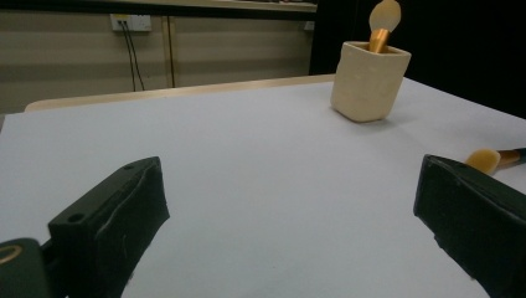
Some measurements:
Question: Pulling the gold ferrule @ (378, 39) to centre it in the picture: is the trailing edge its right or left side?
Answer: Right

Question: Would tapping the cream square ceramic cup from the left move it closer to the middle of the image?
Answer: No

